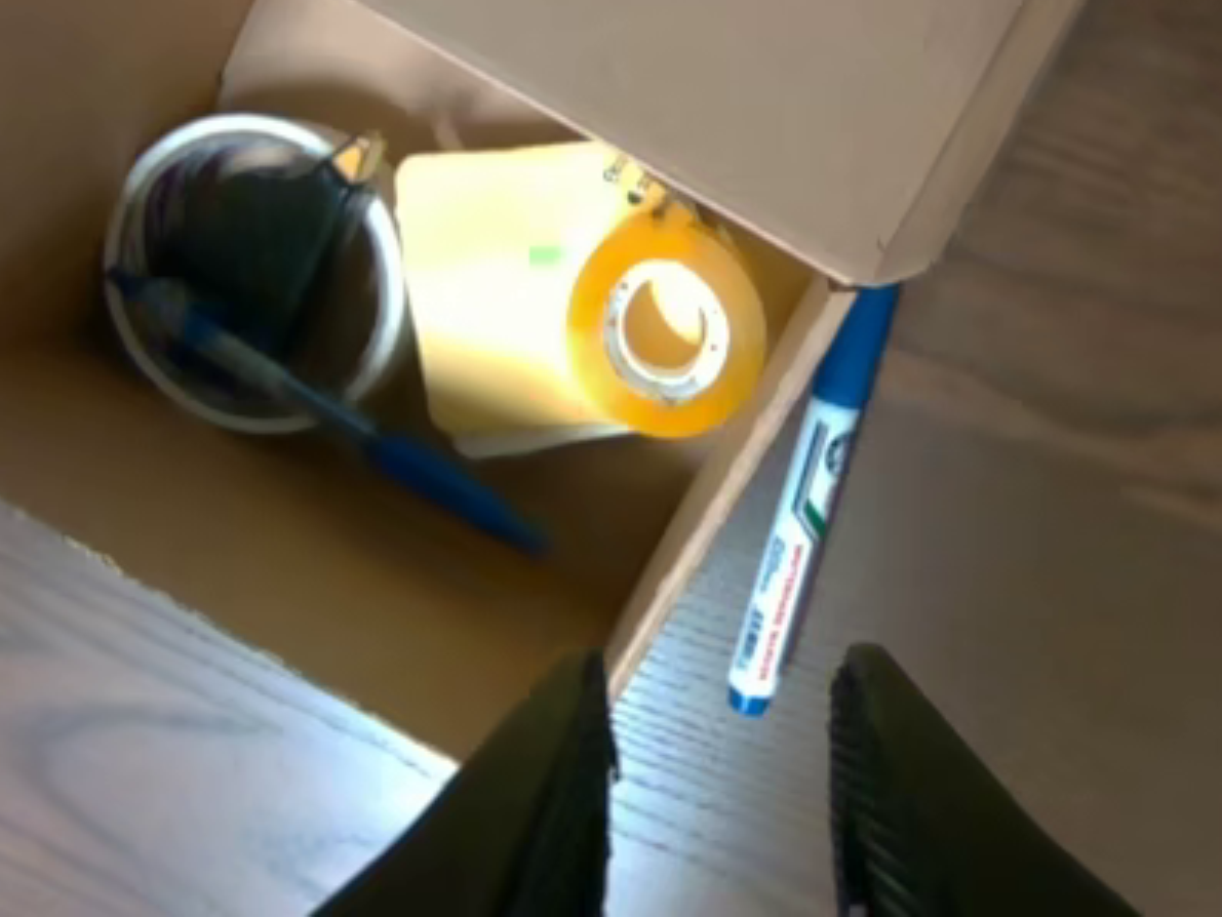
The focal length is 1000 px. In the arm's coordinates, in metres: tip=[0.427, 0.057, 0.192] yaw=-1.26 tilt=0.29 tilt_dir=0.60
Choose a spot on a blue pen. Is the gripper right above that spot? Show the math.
Blue pen: pixel (844, 376)
Where the gripper would land: (767, 440)
Offset right in the picture: about 0.018 m
Offset up in the picture: about 0.001 m
Picture right, in the arm's axes = (cos(yaw), sin(yaw)) = (cos(-1.26), sin(-1.26)) = (0.306, -0.952)
Picture up, in the arm's axes = (-sin(yaw), cos(yaw)) = (0.952, 0.306)
Move = offset right * picture right + offset up * picture up = 0.018 * (0.306, -0.952) + 0.001 * (0.952, 0.306) = (0.006, -0.017) m
Target = tip + move = (0.427, 0.057) + (0.006, -0.017) = (0.433, 0.040) m
Distance to move = sqrt(0.006^2 + (-0.017)^2) = 0.018 m
Lined up (within 0.02 m)? 0.018 < 0.02, so yes
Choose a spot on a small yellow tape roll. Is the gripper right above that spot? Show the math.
Small yellow tape roll: pixel (669, 383)
Where the gripper would land: (767, 440)
Offset right in the picture: about -0.028 m
Offset up in the picture: about 0.003 m
Picture right, in the arm's axes = (cos(yaw), sin(yaw)) = (cos(-1.26), sin(-1.26)) = (0.306, -0.952)
Picture up, in the arm's axes = (-sin(yaw), cos(yaw)) = (0.952, 0.306)
Move = offset right * picture right + offset up * picture up = -0.028 * (0.306, -0.952) + 0.003 * (0.952, 0.306) = (-0.006, 0.028) m
Target = tip + move = (0.427, 0.057) + (-0.006, 0.028) = (0.421, 0.085) m
Distance to move = sqrt((-0.006)^2 + 0.028^2) = 0.029 m
Lined up (within 0.02 m)? 0.029 >= 0.02, so no
